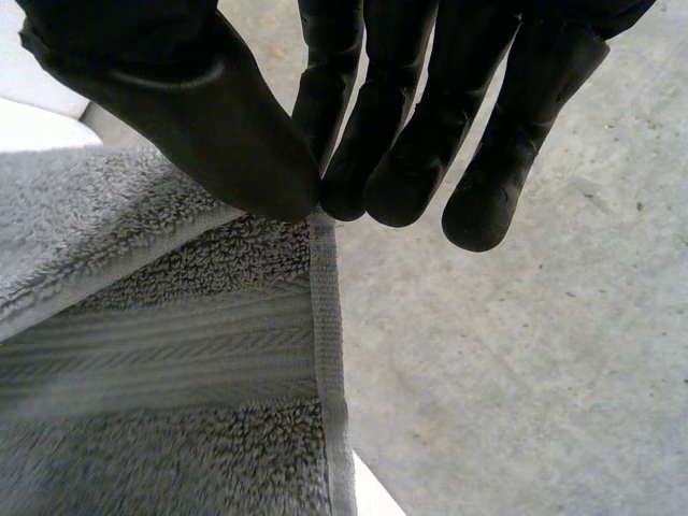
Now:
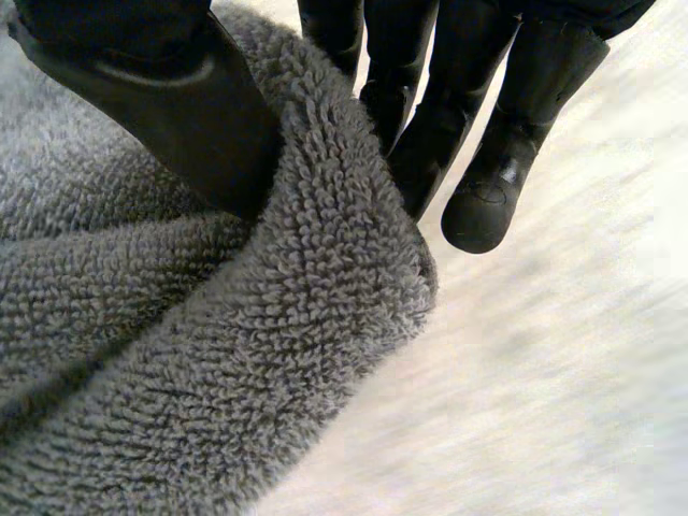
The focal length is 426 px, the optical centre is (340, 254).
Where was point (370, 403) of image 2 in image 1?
[353, 281]
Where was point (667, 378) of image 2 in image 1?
[535, 242]
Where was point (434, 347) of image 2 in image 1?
[391, 240]
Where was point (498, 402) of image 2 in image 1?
[433, 270]
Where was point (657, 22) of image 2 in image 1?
out of view
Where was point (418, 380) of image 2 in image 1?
[383, 262]
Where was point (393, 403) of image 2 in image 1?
[368, 279]
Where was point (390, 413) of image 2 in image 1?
[367, 285]
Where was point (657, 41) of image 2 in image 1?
out of view
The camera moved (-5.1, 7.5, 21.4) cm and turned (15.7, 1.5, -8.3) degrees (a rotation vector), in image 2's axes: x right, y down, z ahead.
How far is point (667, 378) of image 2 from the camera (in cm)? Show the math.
Match in image 1: (535, 242)
Lens distortion: small
With the camera's turn undone = (535, 242) rotated by (-15.7, -1.5, 8.3) degrees = (520, 389)
Shift in x = 520 - 667 = -147 px
Pixels from centre = 520 - 340 = 180 px
Depth = (focal length * move right - pixels from centre * move ahead) / shift = (426 * (-5.1) - 180 * 21.4) / (-147) = (-2172.6 - 3852) / (-147) = -6024.6 / (-147) = 41.0 cm
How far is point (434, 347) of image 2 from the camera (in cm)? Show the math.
Match in image 1: (391, 240)
Lens distortion: small
With the camera's turn undone = (391, 240) rotated by (-15.7, -1.5, 8.3) degrees = (374, 365)
Shift in x = 374 - 434 = -60 px
Pixels from centre = 374 - 340 = 34 px
Depth = (focal length * move right - pixels from centre * move ahead) / shift = (426 * (-5.1) - 34 * 21.4) / (-60) = (-2172.6 - 727.6) / (-60) = -2900.2 / (-60) = 48.3 cm
